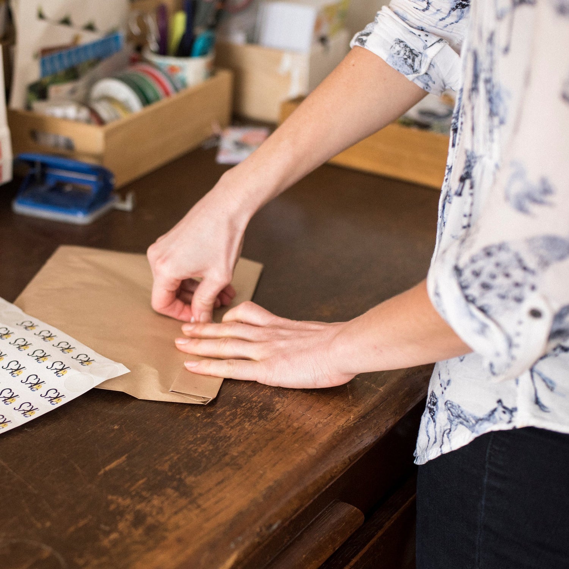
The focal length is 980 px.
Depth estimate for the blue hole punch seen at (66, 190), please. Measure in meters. around 1.15m
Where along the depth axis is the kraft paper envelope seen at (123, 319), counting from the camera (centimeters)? around 94cm
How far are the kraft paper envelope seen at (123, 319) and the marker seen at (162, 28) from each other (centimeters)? around 54cm
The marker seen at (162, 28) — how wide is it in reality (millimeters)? around 12mm
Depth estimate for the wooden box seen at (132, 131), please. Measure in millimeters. around 1204mm
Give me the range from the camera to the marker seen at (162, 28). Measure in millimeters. around 1327mm
